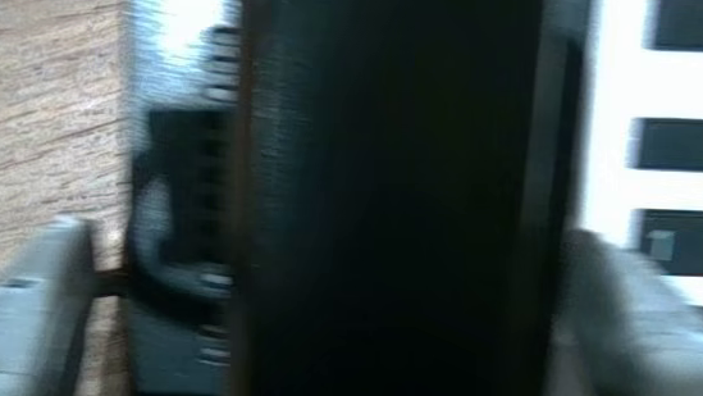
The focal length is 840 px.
Compute the depth of point (105, 180) in camera coordinates.
18.1 centimeters.
depth from camera for point (78, 33)
18.0 centimeters.
Say the depth of point (45, 80).
18.0 centimeters.
